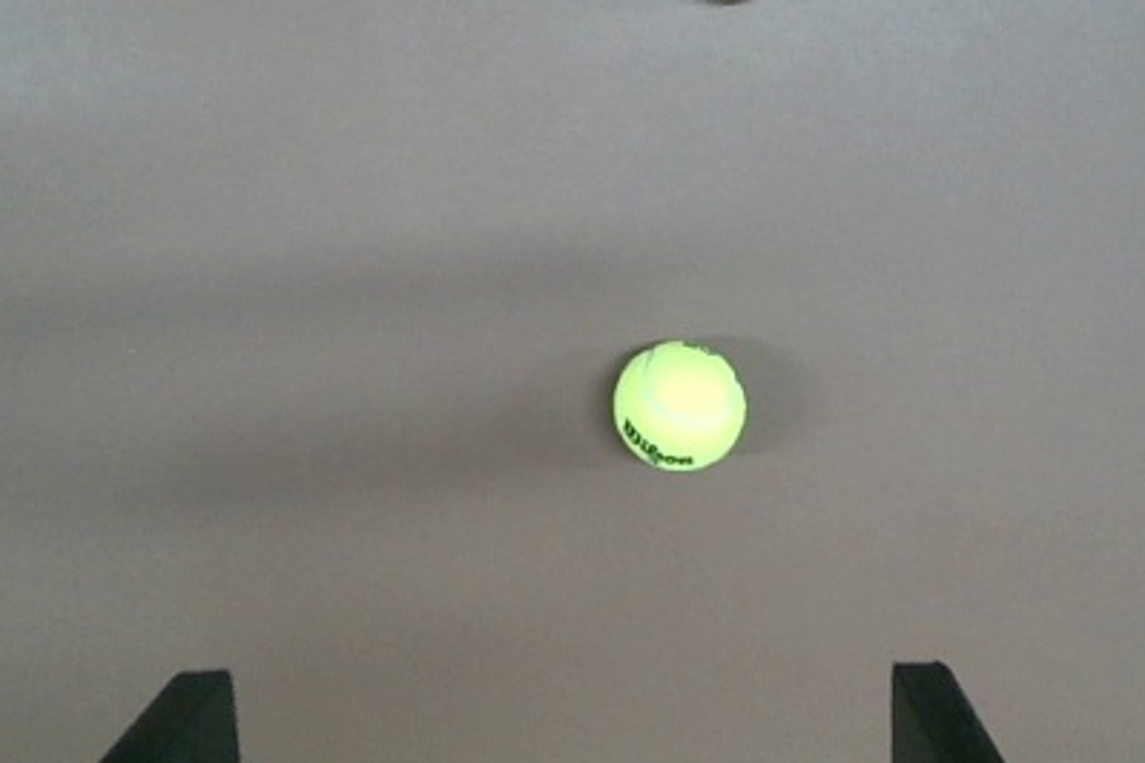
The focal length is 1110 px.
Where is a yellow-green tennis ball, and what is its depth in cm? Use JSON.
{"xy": [678, 403], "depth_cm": 56.3}
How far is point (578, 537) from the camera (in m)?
0.640
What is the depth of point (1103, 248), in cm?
60.2
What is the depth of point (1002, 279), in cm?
60.6
